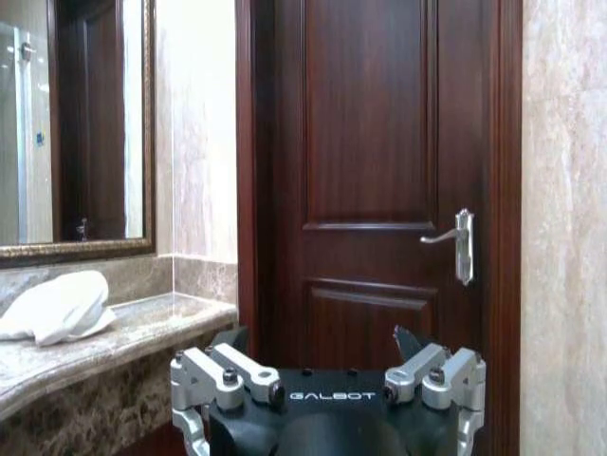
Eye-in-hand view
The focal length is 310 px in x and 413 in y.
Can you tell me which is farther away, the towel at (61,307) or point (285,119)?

point (285,119)

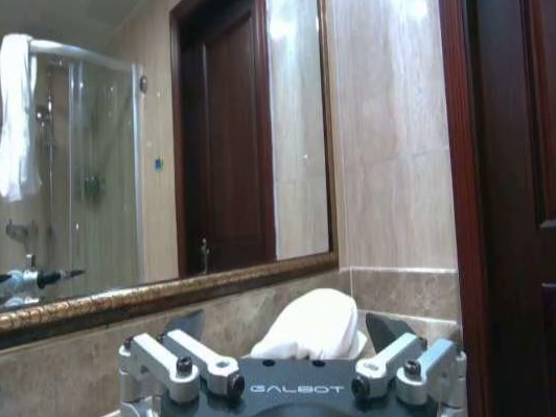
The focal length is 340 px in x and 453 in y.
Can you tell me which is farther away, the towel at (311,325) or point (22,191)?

point (22,191)

